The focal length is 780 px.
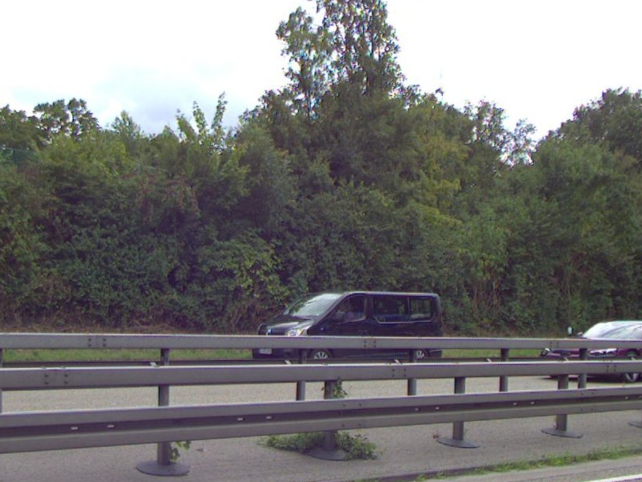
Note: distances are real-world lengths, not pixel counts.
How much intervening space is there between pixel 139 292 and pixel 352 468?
61.1 ft

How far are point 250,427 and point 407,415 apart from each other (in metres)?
2.08

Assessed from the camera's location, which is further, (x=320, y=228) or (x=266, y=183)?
(x=320, y=228)

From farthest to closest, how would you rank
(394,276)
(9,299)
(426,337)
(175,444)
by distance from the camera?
1. (394,276)
2. (9,299)
3. (426,337)
4. (175,444)

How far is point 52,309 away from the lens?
2358 cm

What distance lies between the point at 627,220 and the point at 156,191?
2285cm

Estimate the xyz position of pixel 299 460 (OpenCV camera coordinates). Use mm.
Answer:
(-214, 2095, 7639)

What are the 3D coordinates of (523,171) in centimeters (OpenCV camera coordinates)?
(992, -321, 4133)

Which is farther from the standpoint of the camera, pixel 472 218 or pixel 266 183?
pixel 472 218

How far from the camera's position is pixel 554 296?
4063cm

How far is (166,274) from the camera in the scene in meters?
28.8

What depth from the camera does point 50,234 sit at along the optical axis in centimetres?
2462

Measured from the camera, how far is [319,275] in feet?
111

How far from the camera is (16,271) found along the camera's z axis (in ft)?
75.5

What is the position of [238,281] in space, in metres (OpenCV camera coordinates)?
(-2.98, 1.37, 27.73)

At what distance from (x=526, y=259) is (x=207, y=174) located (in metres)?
17.3

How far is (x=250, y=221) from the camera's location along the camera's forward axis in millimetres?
29431

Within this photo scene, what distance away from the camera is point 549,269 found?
43228mm

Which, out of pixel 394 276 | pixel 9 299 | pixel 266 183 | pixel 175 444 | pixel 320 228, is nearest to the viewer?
pixel 175 444

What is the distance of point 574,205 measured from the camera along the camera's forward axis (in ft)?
135

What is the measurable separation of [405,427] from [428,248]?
1010 inches

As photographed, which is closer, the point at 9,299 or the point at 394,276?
the point at 9,299

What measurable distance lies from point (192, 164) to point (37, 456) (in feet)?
69.0
